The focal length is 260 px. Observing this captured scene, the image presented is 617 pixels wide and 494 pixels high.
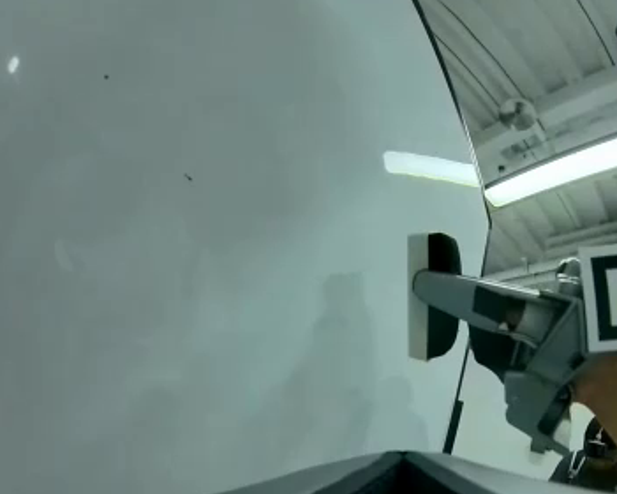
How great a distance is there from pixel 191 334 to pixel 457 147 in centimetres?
53.6

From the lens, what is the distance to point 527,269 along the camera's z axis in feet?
5.525

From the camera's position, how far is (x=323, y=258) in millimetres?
245

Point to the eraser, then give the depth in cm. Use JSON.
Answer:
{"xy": [445, 254], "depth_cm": 19.4}

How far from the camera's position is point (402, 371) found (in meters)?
0.323

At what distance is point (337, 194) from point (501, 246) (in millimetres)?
2509

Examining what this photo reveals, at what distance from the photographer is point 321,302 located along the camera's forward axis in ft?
0.790

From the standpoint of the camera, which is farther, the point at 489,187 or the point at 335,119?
the point at 489,187

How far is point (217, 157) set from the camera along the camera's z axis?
18.9 cm

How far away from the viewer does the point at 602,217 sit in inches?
49.14

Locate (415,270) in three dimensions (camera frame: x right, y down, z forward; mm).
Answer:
(84, 17, 204)

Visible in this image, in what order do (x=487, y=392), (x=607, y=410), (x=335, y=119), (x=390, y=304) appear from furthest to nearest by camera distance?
1. (x=487, y=392)
2. (x=390, y=304)
3. (x=335, y=119)
4. (x=607, y=410)

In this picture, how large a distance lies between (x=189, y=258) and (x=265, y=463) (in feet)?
0.543

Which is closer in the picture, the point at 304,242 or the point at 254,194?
the point at 254,194

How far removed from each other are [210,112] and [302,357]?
19.4 cm

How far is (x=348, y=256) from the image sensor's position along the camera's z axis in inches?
10.52

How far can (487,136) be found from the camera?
134.6 centimetres

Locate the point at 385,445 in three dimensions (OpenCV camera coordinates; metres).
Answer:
(0.088, 0.266, 0.284)
